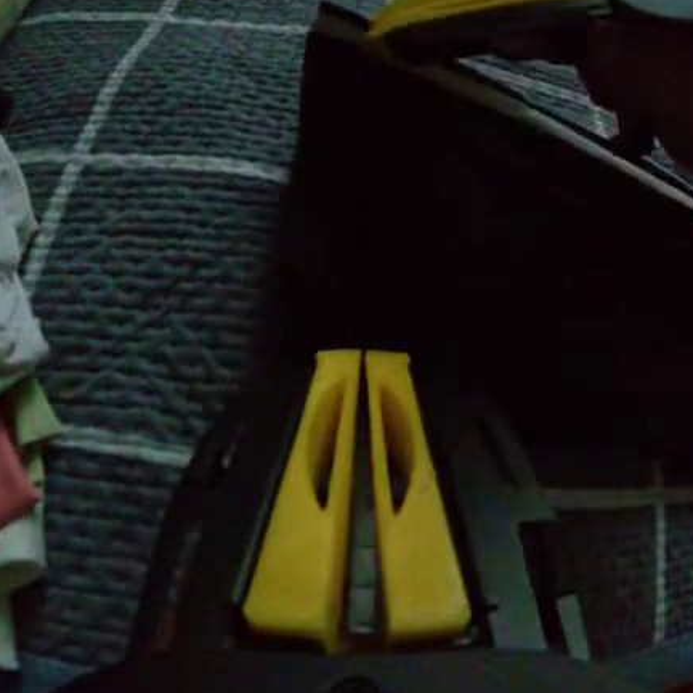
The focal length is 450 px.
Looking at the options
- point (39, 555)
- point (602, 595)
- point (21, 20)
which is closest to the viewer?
point (39, 555)

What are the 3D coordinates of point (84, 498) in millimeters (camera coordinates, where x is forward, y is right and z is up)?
(226, -150, -85)

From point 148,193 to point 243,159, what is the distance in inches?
2.91

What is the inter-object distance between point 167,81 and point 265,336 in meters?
0.252

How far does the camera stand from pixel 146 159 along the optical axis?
0.307 meters

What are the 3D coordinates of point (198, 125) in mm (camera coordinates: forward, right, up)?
(324, -118, 174)

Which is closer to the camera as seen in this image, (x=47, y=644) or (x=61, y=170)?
(x=47, y=644)

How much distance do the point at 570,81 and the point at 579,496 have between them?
435 millimetres

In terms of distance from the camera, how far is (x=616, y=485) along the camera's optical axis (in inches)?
10.99

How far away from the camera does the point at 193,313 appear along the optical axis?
274 mm

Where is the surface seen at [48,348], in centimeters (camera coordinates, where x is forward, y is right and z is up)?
(24.7, -18.5, -0.1)

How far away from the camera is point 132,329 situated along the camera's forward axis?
0.264 meters

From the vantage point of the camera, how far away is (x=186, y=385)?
0.849 ft

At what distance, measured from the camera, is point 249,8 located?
38.8cm

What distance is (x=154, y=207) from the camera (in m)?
0.294

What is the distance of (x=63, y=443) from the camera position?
0.766 feet

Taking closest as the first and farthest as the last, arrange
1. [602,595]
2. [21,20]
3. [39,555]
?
[39,555]
[602,595]
[21,20]

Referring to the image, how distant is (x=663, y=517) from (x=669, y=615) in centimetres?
8.0

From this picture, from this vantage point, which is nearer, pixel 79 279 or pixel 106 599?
pixel 106 599

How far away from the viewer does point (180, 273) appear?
0.921ft

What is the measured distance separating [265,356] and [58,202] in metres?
0.197

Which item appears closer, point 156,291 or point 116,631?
point 116,631

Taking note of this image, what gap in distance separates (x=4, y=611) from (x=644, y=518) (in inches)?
16.55
